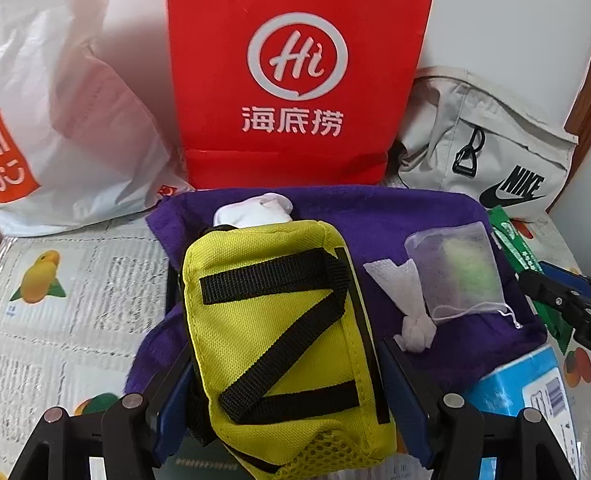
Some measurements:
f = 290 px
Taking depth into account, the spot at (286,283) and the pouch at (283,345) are 2.3 cm apart.
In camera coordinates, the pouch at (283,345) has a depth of 9.7 cm.
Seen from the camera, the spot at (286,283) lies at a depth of 10.9 cm.
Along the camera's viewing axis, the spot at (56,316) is 19.6 cm out.
